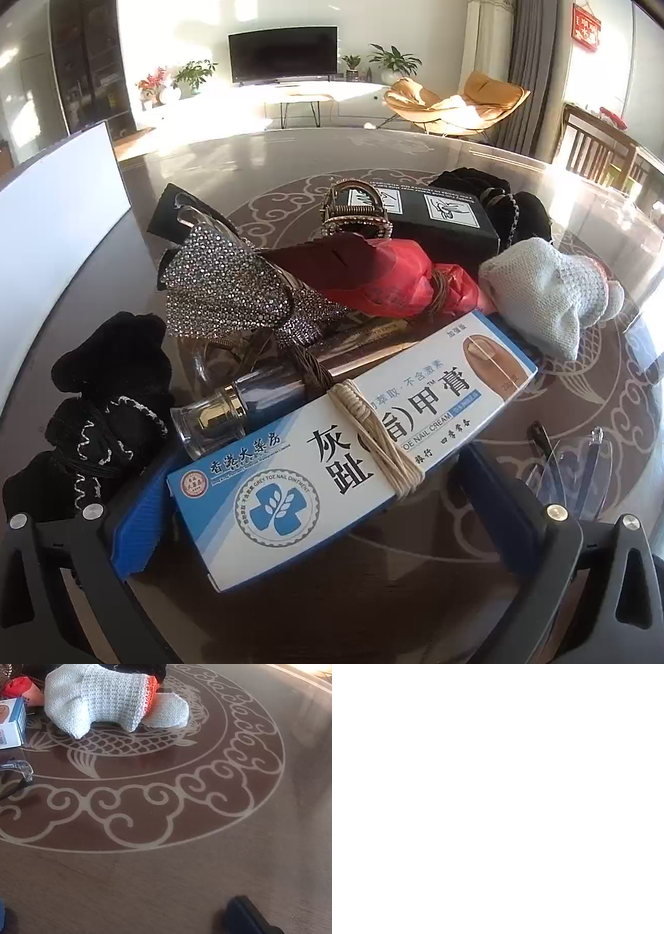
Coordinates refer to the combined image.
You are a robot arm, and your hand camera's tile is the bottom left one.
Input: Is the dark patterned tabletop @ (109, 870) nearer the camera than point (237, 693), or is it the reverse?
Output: The dark patterned tabletop @ (109, 870) is closer to the camera.
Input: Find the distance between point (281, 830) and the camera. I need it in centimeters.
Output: Its depth is about 15.3 centimeters.
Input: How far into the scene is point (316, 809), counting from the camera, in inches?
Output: It's roughly 6.8 inches from the lens.
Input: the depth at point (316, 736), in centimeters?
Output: It's roughly 25.0 centimeters from the lens.
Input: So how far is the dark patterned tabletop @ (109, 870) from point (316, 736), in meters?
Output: Best guess: 0.258 meters.
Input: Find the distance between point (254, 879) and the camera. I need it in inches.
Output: Estimated at 5.1 inches.
